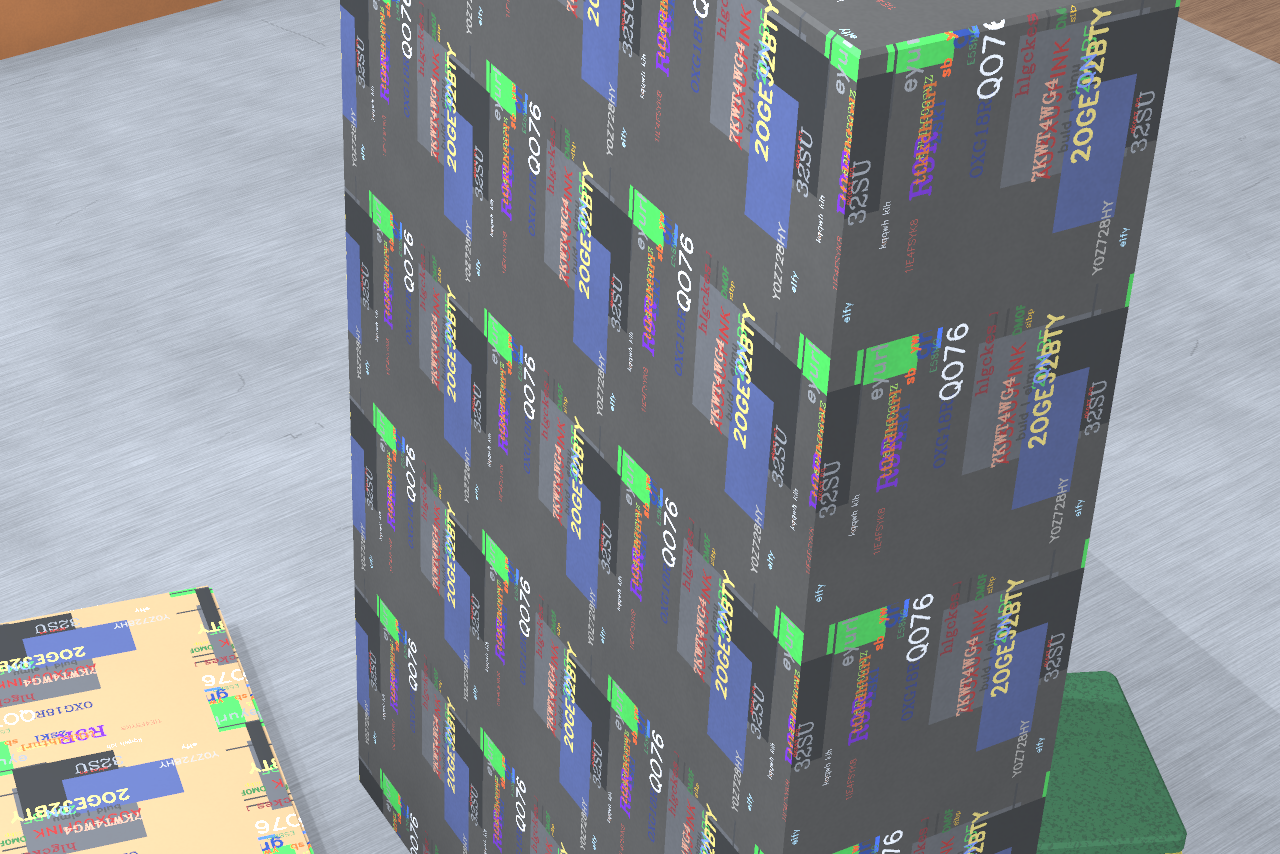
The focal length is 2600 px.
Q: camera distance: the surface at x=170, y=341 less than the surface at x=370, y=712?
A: No
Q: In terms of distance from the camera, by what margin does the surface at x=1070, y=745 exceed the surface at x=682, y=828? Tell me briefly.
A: With the surface at x=682, y=828 set to zero depth, the surface at x=1070, y=745 sits at 15.5cm.
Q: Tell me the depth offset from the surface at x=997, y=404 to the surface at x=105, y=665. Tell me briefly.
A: The difference in camera distance, the surface at x=105, y=665 minus the surface at x=997, y=404, is 24.6cm.
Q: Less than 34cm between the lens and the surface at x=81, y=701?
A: No
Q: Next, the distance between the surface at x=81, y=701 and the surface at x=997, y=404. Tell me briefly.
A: The distance from the surface at x=81, y=701 to the surface at x=997, y=404 is 31.9cm.
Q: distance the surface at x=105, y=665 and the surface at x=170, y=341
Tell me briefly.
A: A straight line from the surface at x=105, y=665 to the surface at x=170, y=341 would be 19.0cm long.
